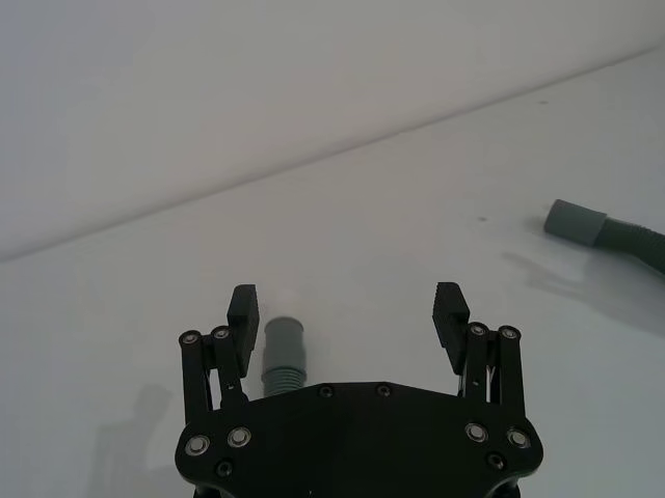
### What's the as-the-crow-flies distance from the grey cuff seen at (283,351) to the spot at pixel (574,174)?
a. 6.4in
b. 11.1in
b

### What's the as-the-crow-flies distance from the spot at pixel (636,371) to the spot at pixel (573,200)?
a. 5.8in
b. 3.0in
a

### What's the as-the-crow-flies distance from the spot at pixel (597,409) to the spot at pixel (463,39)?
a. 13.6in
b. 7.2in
a

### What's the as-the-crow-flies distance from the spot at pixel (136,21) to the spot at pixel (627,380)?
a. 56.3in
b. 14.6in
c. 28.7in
b

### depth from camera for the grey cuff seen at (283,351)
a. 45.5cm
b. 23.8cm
b

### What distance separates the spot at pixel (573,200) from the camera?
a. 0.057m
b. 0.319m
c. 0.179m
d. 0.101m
b

